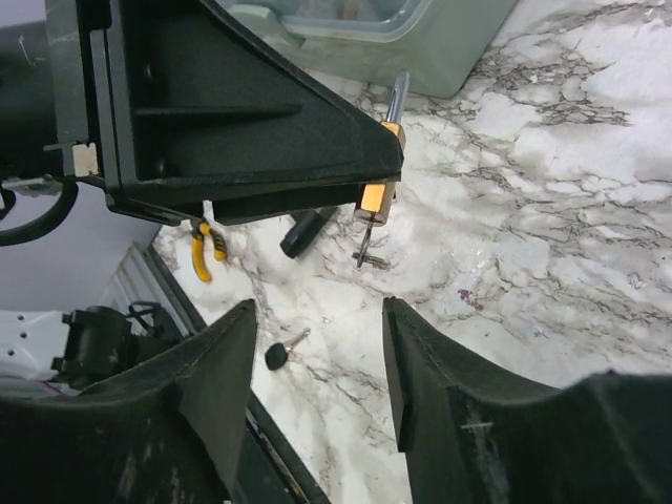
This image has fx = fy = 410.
- What is the depth value of the spot at pixel (x=141, y=254)? In meters, please. Use a full sentence.
- By my estimate, the spot at pixel (x=141, y=254) is 0.713 meters from the camera.
- The spot at pixel (x=104, y=280) is how far from the camera? In meters, please. Tell me briefly.
- The spot at pixel (x=104, y=280) sits 0.744 meters from the camera.
- I'd like the distance from the camera to the spot at pixel (x=396, y=142). In meters, please. Use a full sentence.
- From the viewpoint of this photo, the spot at pixel (x=396, y=142) is 0.130 meters away.
- The spot at pixel (x=154, y=329) or the spot at pixel (x=254, y=185): which one is farther away from the camera? Use a full sentence.
- Comparing how far the spot at pixel (x=154, y=329) and the spot at pixel (x=254, y=185) are from the camera, the farther is the spot at pixel (x=154, y=329).
- How far away from the viewer does the spot at pixel (x=494, y=164) sit? In meters, please. Use a full sentence.
- Seen from the camera, the spot at pixel (x=494, y=164) lies at a depth of 0.352 meters.
- In the actual world, the spot at pixel (x=494, y=164) is how far from the spot at pixel (x=104, y=280)? In meters, please. Use a full sentence.
- The distance of the spot at pixel (x=494, y=164) from the spot at pixel (x=104, y=280) is about 0.695 meters.
- How far does the spot at pixel (x=88, y=204) lie from the point of view of this shot? In meters, please. Use a full sentence.
- The estimated depth of the spot at pixel (x=88, y=204) from the camera is 0.671 meters.
- Please give distance of the spot at pixel (x=88, y=204) from the spot at pixel (x=154, y=329). In meters, please. Use a full sentence.
- The direct distance between the spot at pixel (x=88, y=204) and the spot at pixel (x=154, y=329) works out to 0.258 meters.
